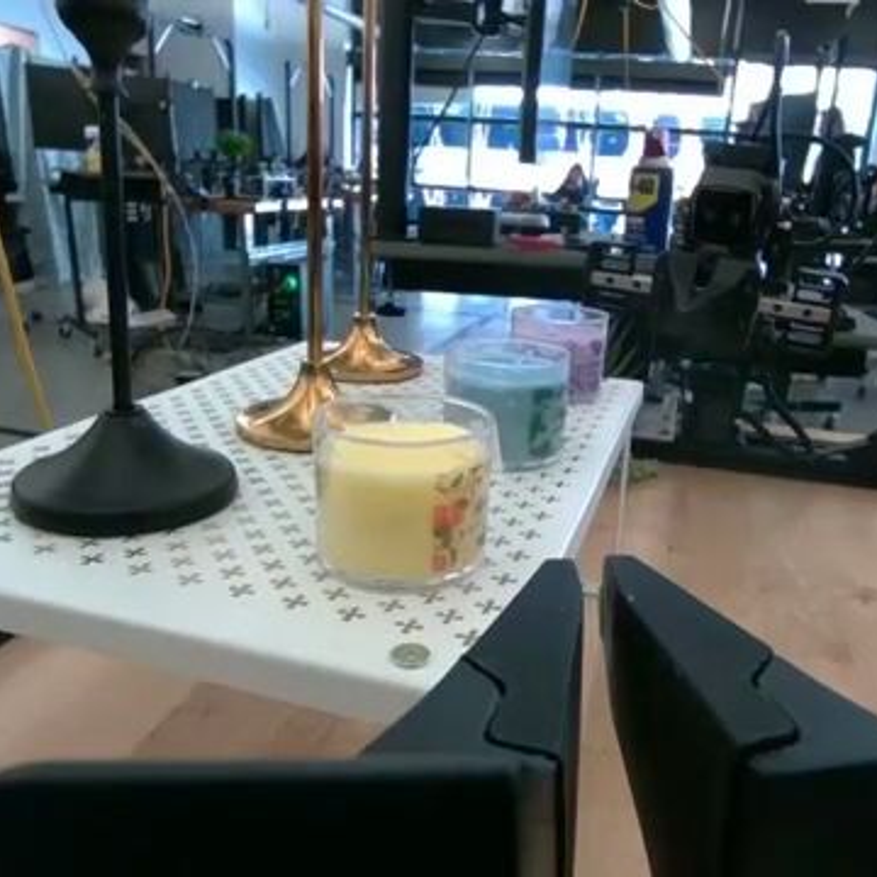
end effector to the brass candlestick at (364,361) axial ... 318 mm
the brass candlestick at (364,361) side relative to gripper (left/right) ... left
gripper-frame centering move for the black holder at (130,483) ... left by 126 mm, then down by 37 mm
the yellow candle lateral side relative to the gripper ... left
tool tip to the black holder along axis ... 125 mm
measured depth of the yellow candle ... 205 mm
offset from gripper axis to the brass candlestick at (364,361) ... left by 89 mm, then down by 46 mm
